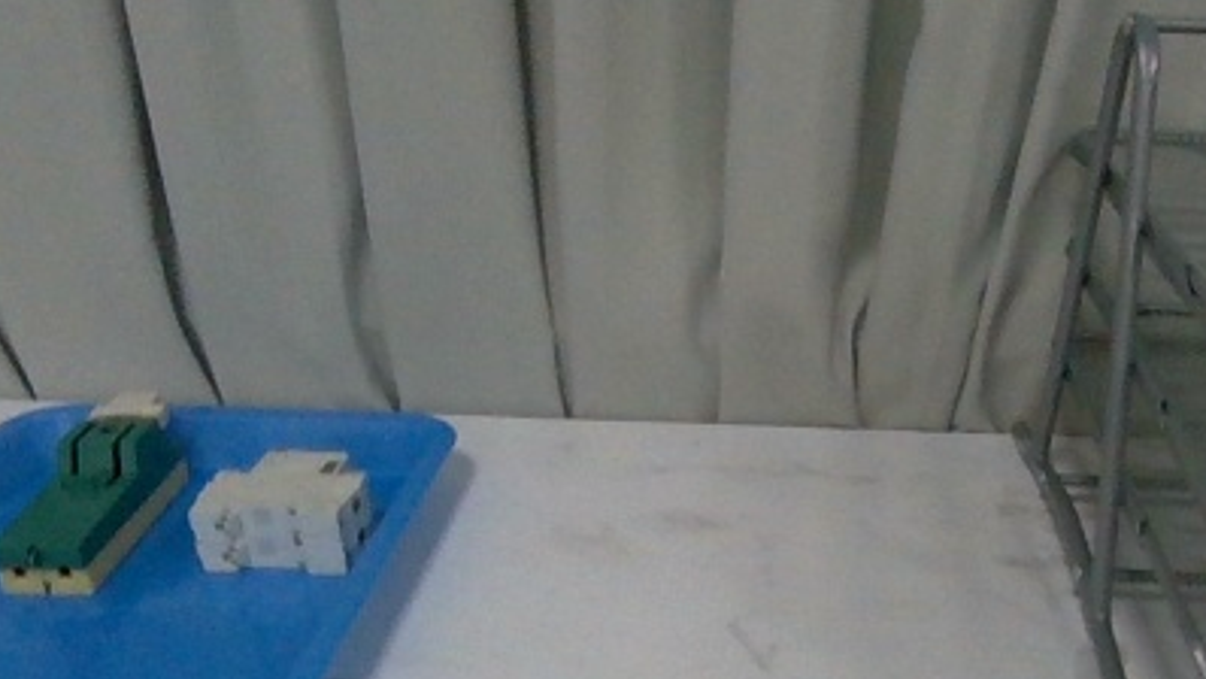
breadth of the green block @ (x=80, y=510) = 5.3 cm
camera-to-white block @ (x=280, y=516) distance = 57.6 cm
the white block @ (x=280, y=516) ↔ the rack @ (x=1113, y=383) distance = 39.3 cm
